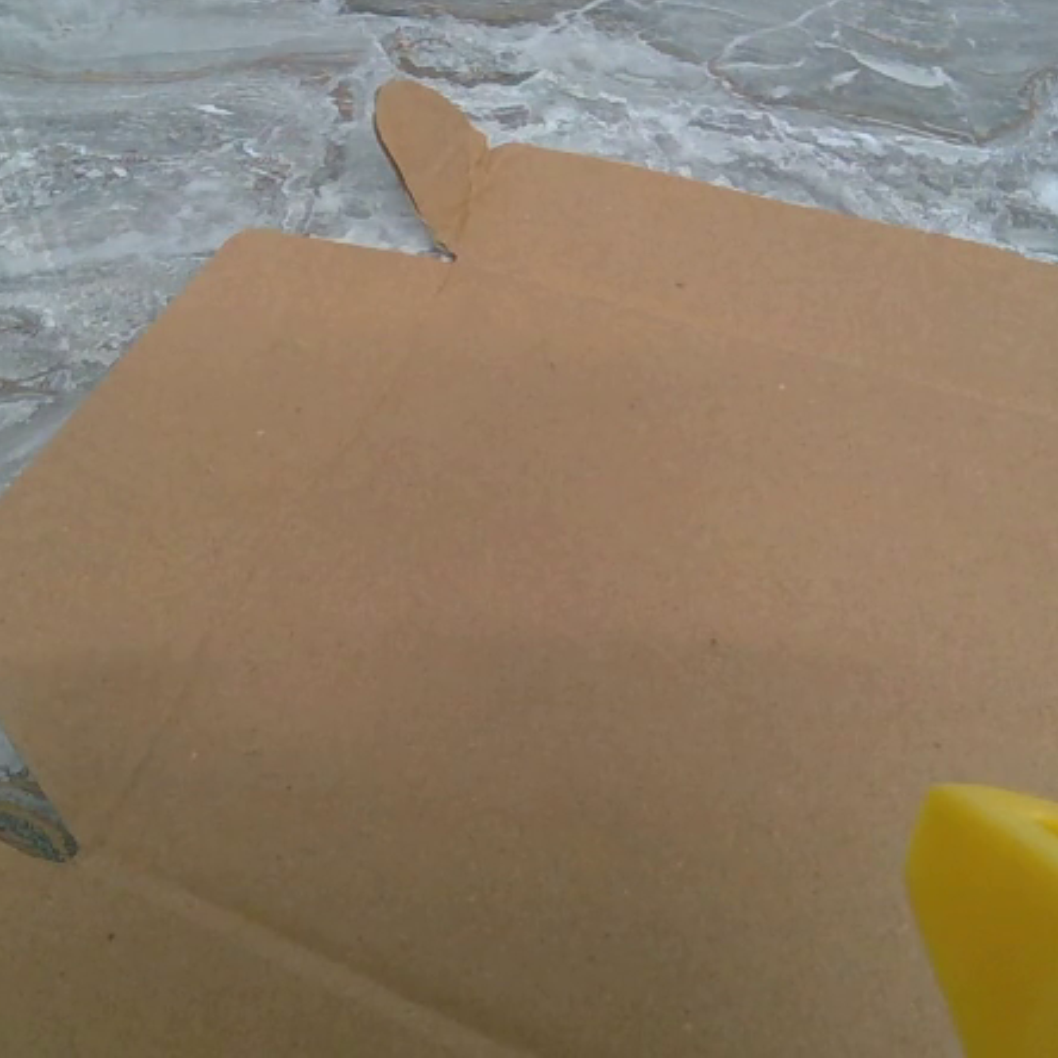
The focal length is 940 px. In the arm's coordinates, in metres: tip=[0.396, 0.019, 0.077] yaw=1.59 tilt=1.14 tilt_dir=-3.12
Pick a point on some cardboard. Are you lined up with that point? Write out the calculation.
Cardboard: at (492, 639)
Going straight down, the gripper lands at: (443, 979)
Offset right in the image ≈ 0.009 m
Offset up in the image ≈ 0.057 m
Image right, in the arm's axes = (cos(yaw), sin(yaw)) = (cos(1.59), sin(1.59)) = (-0.019, 1.000)
Image up, in the arm's axes = (-sin(yaw), cos(yaw)) = (-1.000, -0.019)
Move = offset right × image right + offset up × image up = 0.009 × (-0.019, 1.000) + 0.057 × (-1.000, -0.019) = (-0.057, 0.008) m
Goal = tip + move = (0.396, 0.019) + (-0.057, 0.008) = (0.339, 0.027) m
Length of the move = √((-0.057)² + 0.008²) = 0.058 m
Lined up (within 0.02 m)? 0.058 ≥ 0.02, so no
